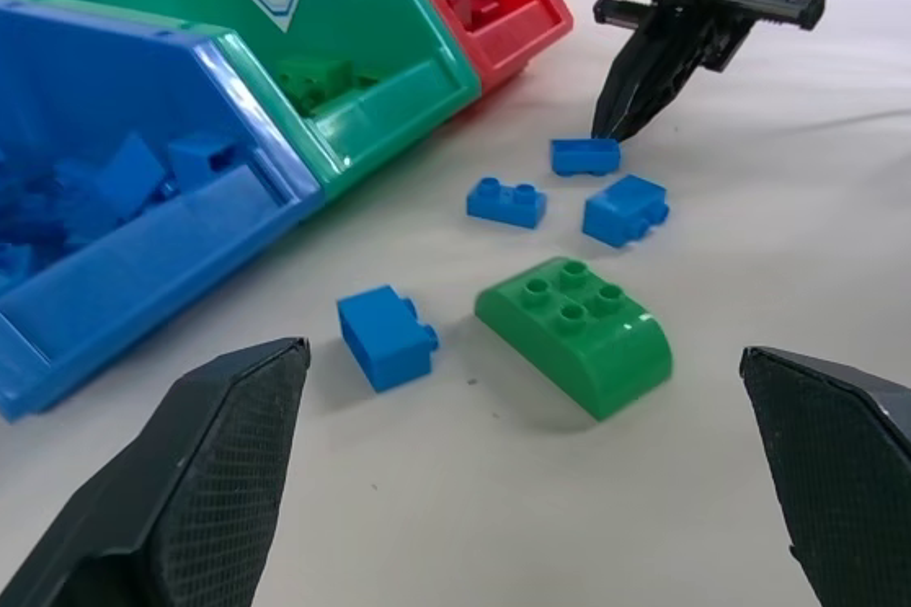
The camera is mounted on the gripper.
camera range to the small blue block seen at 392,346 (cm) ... 19
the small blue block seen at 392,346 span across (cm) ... 2
